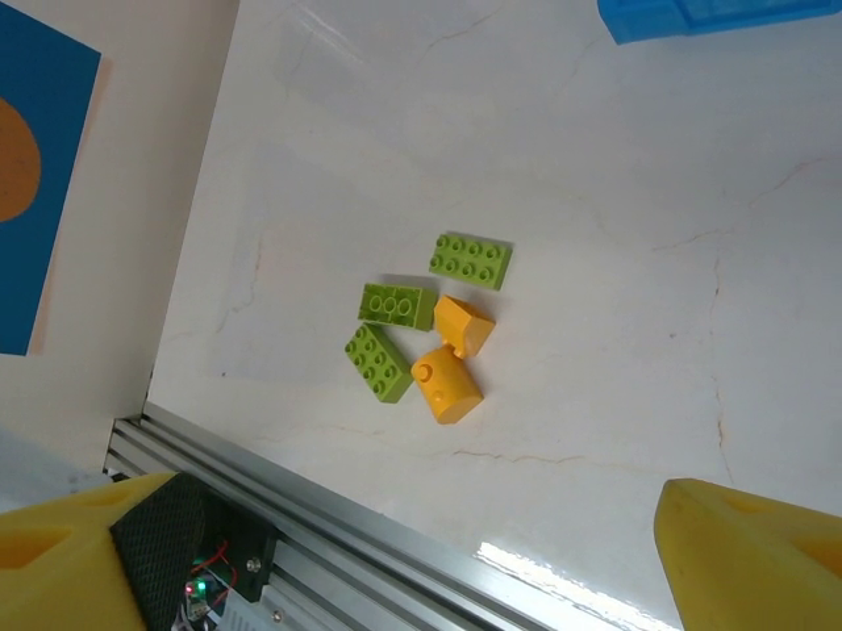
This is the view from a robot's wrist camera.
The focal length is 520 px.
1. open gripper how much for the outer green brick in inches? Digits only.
1.4
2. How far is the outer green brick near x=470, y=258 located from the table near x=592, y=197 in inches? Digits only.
3.7
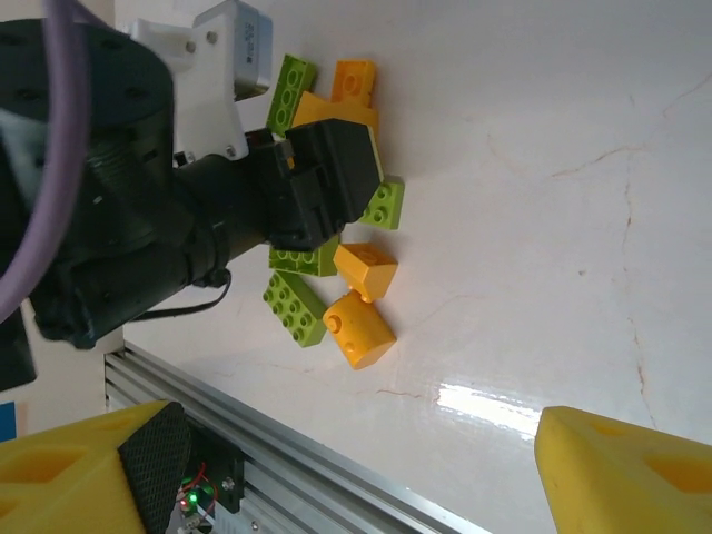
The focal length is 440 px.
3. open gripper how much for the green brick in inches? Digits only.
1.5
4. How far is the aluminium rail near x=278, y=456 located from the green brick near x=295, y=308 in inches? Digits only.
6.5
